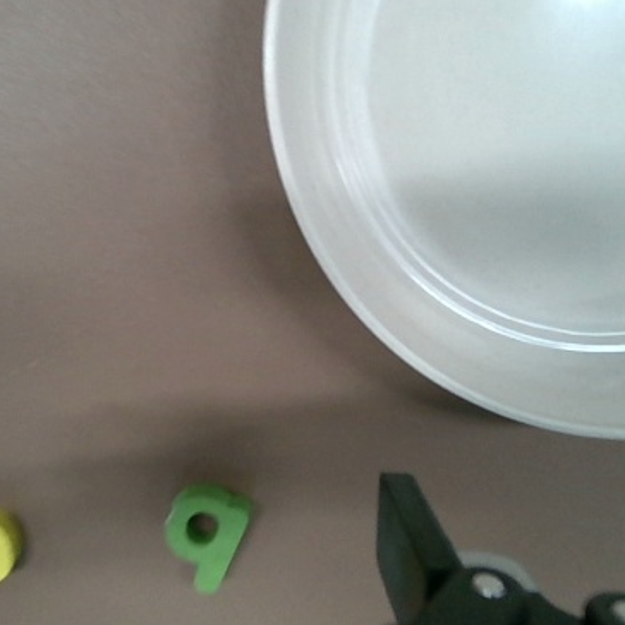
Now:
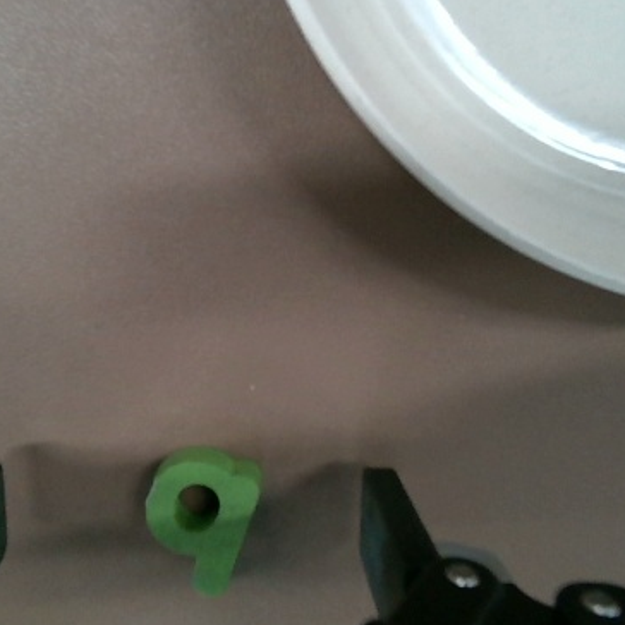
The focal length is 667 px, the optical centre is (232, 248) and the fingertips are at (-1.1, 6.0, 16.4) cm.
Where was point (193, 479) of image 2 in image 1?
[201, 508]
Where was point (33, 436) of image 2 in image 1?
[84, 468]
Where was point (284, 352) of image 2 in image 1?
[274, 422]
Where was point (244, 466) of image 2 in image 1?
[239, 501]
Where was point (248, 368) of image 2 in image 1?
[247, 431]
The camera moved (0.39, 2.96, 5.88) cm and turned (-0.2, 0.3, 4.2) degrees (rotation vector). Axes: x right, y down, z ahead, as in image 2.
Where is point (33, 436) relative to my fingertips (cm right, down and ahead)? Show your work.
Same point in image 1: (84, 468)
Lens distortion: small
Without the rotation = (84, 468) rotated by (0.2, -0.3, -4.2) degrees = (97, 476)
Parallax in x = 97 - 33 = 64 px
Pixels from centre = 97 - 232 = -135 px
Depth = (focal length × move right - pixels from centre × move ahead) / parallax = (667 × 0.39 - (-135) × 5.88) / 64 = (260.13 - (-793.8)) / 64 = 1053.93 / 64 = 16.5 cm
Right of the camera = (x - centre x) × depth / focal length = (33 - 232) × 16.5 / 667 = -4.9 cm
Down from the camera = (y - centre y) × depth / focal length = (436 - 248) × 16.5 / 667 = 4.7 cm
Offset = (right, down, depth) - fingertips = (-4.9, 4.7, 16.5) - (-1.1, 6.0, 16.4) = (-3.8, -1.3, 0.1) cm
Would closing now pinch that exact spot? maybe
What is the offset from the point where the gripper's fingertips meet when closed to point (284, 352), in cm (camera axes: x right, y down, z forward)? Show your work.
Same point in image 1: (274, 422)
Lens distortion: small
Without the rotation = (274, 422) rotated by (0.2, -0.3, -4.2) degrees = (283, 416)
Parallax in y = 416 - 352 = 64 px
Pixels from centre = 416 - 248 = 168 px
Depth = (focal length × move down - pixels from centre × move ahead) / parallax = (667 × 2.96 - 168 × 5.88) / 64 = (1974.32 - 987.84) / 64 = 986.48 / 64 = 15.4 cm
Right of the camera = (x - centre x) × depth / focal length = (284 - 232) × 15.4 / 667 = 1.2 cm
Down from the camera = (y - centre y) × depth / focal length = (352 - 248) × 15.4 / 667 = 2.4 cm
Offset = (right, down, depth) - fingertips = (1.2, 2.4, 15.4) - (-1.1, 6.0, 16.4) = (2.3, -3.6, -1.0) cm
Would closing now pinch that exact spot? no
